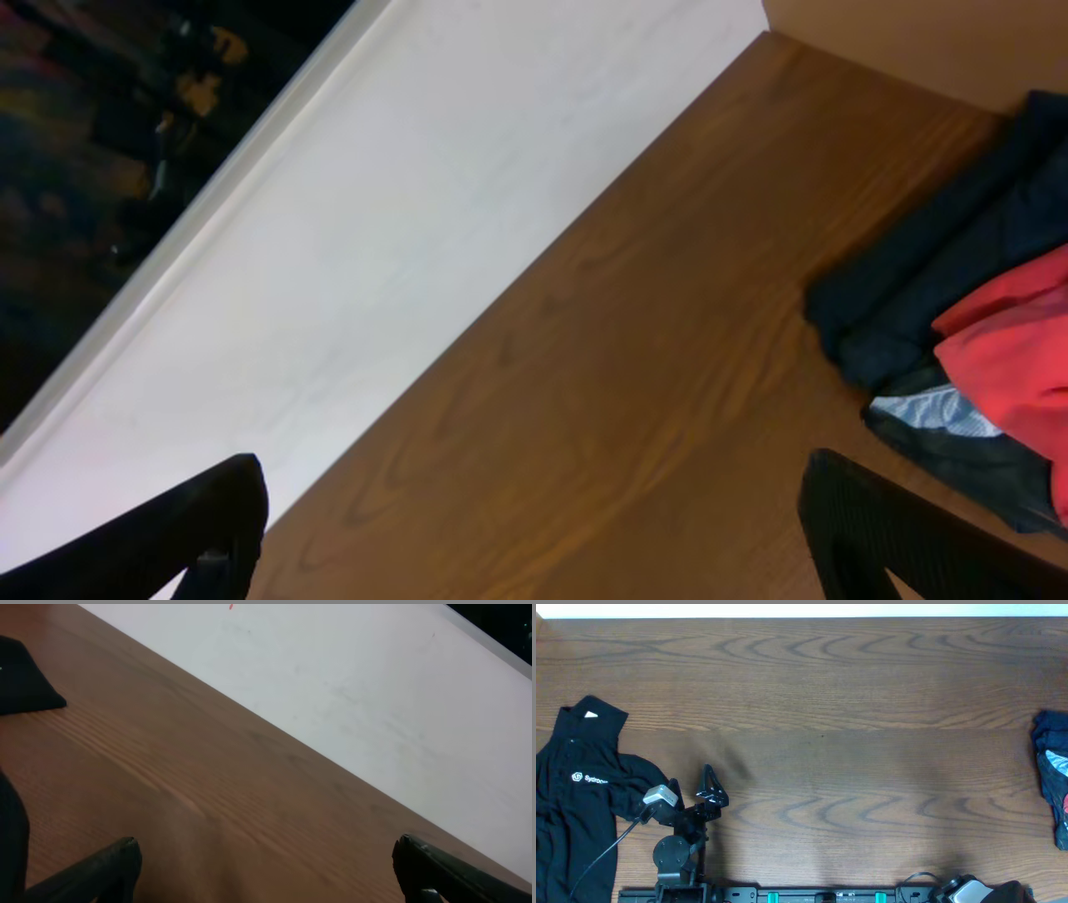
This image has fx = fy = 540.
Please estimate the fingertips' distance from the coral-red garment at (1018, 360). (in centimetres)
38.8

